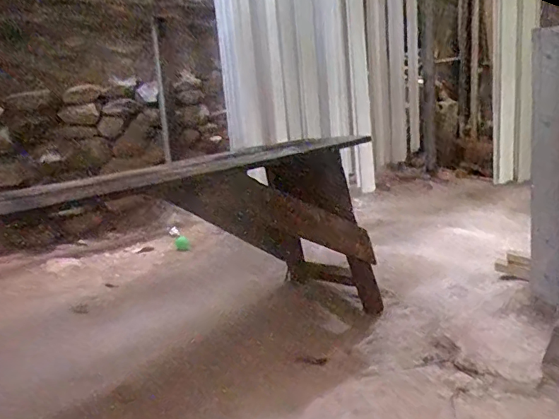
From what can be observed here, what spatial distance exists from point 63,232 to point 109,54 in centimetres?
88.0

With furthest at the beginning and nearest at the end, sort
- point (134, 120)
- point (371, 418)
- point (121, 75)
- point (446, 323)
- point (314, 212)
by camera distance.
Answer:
1. point (134, 120)
2. point (121, 75)
3. point (314, 212)
4. point (446, 323)
5. point (371, 418)

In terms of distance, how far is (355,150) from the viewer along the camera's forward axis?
2.376m

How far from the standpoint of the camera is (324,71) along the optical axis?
2.258m

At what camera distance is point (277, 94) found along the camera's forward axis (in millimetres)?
2562

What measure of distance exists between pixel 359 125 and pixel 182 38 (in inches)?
43.37

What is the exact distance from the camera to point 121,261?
2.236 metres

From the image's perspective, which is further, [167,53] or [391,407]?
[167,53]

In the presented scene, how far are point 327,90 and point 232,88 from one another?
1.778 feet

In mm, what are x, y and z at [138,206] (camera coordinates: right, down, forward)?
(-648, -13, 2336)

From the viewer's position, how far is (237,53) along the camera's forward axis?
251.0 centimetres

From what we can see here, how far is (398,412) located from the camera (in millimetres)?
1100

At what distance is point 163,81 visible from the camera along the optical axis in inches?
106.03

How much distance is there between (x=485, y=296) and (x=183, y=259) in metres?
1.374

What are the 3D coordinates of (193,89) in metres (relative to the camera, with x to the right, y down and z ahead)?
(-0.488, -0.680, 2.868)

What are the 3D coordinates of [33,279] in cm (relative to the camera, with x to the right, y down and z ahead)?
(-95.7, 27.2, 198.7)

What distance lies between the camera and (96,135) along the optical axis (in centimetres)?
244.1

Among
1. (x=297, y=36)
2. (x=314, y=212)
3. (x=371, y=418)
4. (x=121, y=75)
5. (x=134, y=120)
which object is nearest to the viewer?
(x=371, y=418)

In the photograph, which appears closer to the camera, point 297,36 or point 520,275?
point 520,275

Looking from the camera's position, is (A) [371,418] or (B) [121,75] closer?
(A) [371,418]

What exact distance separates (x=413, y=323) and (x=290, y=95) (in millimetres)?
1208

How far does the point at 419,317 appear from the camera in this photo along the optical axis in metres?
1.514

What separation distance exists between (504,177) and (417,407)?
5.614ft
